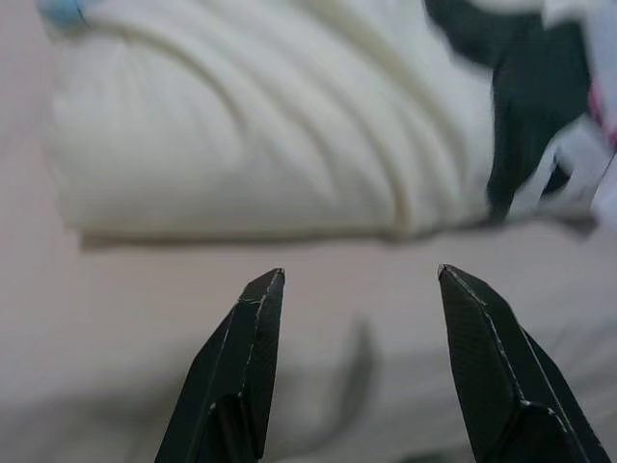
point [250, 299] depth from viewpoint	92 mm
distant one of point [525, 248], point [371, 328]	point [525, 248]
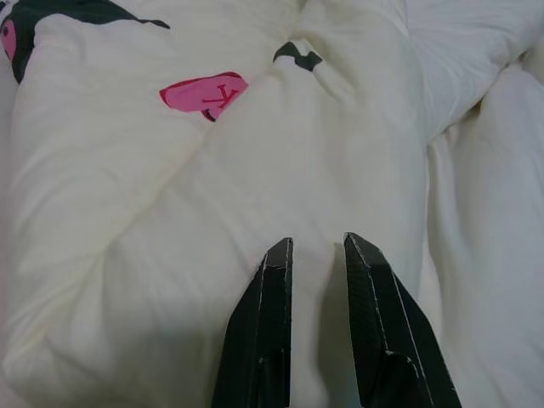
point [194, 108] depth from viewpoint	233 mm
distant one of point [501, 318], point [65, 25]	point [65, 25]
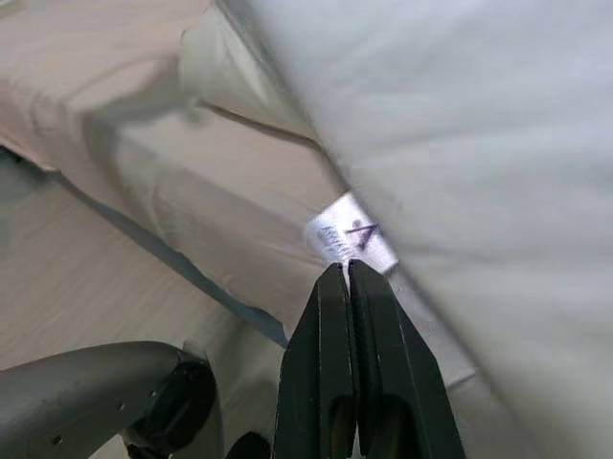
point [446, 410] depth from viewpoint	65 mm
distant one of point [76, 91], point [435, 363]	point [76, 91]
